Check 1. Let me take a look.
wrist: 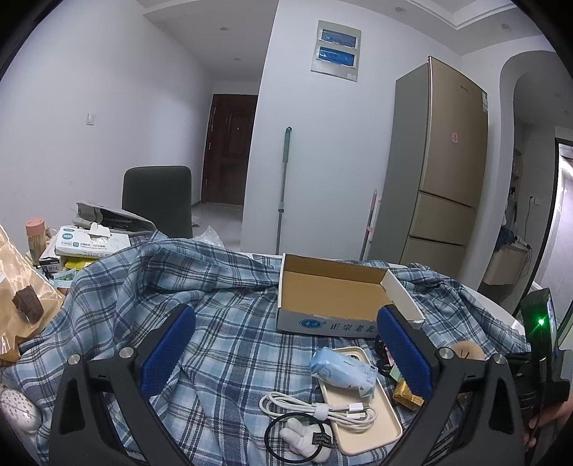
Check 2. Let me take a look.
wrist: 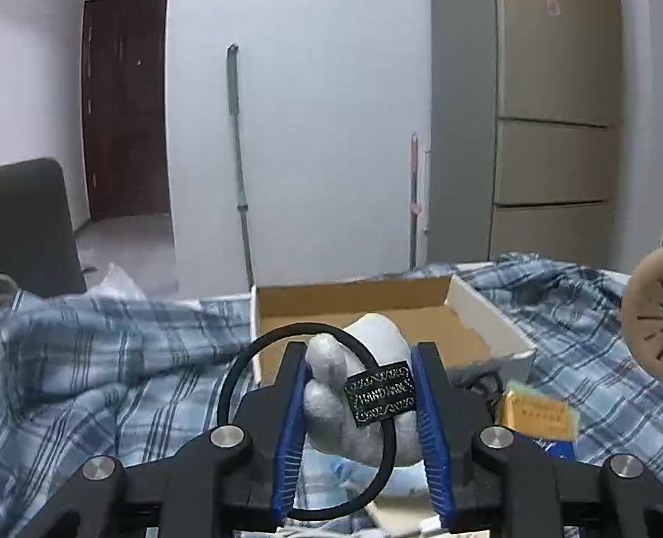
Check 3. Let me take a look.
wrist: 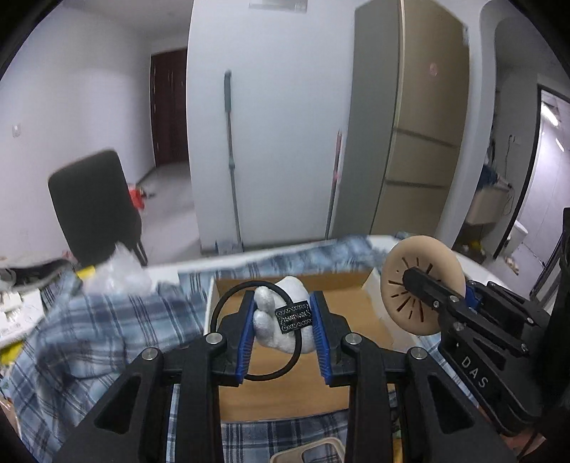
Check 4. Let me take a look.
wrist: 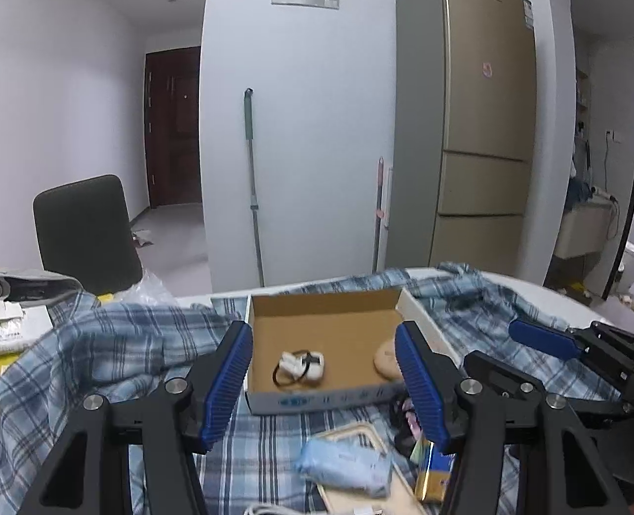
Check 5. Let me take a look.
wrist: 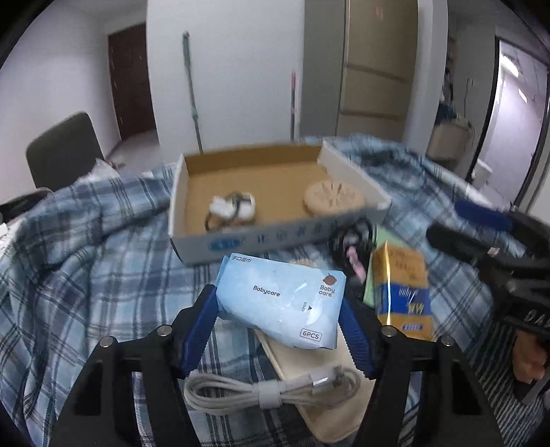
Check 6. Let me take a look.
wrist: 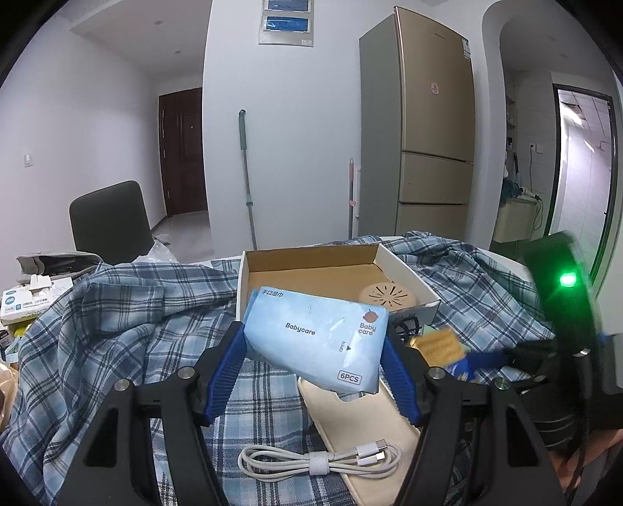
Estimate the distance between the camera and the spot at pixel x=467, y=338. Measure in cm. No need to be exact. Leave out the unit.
25
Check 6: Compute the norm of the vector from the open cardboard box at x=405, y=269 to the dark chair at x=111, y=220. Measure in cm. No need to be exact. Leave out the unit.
102
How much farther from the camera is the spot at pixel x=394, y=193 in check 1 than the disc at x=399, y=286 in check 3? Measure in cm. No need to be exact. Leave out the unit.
111
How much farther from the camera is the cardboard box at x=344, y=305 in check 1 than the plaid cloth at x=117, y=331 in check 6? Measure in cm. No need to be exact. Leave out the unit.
16
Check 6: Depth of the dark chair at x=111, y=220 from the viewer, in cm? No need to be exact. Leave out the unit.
69
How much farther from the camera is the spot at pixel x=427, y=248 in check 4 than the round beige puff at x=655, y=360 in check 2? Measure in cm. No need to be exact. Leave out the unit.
103
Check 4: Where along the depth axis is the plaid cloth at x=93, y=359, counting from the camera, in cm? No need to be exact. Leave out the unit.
26
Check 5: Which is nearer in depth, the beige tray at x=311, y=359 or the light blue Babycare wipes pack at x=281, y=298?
light blue Babycare wipes pack
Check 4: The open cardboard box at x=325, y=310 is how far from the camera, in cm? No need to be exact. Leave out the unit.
46
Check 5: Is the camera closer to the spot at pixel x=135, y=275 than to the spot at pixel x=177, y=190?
Yes
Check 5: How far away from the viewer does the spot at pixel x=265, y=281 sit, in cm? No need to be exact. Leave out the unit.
11
